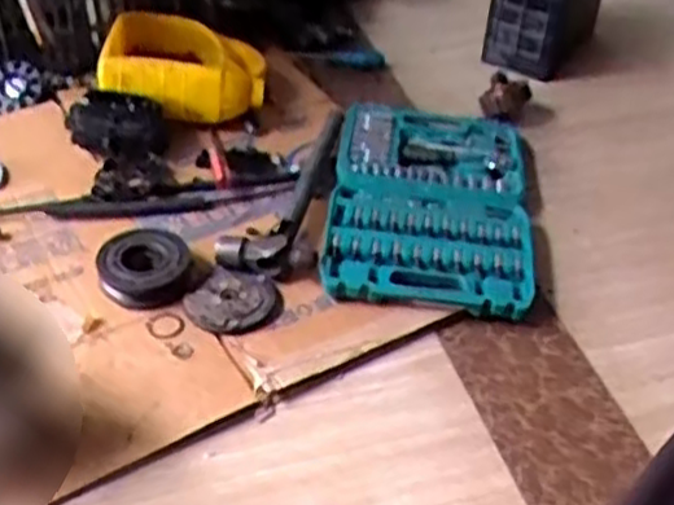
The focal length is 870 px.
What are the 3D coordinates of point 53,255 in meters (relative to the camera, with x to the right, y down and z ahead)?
(-0.333, 0.004, 1.029)

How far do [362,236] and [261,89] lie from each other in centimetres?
28.1

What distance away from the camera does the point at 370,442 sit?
34.20 inches

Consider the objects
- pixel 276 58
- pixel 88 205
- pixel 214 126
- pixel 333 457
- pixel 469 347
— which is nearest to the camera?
pixel 333 457

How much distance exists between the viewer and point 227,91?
1.166 meters

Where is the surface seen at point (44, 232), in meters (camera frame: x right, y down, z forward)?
(-0.352, -0.024, 1.054)

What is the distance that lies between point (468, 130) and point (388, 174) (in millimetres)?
147

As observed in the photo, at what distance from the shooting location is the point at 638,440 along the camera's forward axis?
2.928 feet

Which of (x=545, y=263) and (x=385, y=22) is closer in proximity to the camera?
(x=545, y=263)

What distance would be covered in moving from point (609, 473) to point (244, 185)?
1.845ft

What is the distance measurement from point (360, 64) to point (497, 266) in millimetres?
445

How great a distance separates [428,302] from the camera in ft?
3.221

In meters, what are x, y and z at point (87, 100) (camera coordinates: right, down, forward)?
(-0.325, -0.198, 1.136)

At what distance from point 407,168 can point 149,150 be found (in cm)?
33.5

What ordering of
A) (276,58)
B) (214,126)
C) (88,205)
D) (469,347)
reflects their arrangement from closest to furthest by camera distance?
(469,347) → (88,205) → (214,126) → (276,58)

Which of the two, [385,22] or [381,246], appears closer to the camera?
[381,246]

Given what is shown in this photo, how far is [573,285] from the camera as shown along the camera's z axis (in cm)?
107.5

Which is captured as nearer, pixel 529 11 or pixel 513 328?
pixel 513 328

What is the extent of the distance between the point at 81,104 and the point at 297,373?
0.494 metres

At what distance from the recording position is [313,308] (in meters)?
0.992

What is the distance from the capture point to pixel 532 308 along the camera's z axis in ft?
3.283

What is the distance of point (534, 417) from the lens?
2.984 feet

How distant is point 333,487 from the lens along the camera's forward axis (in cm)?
83.1
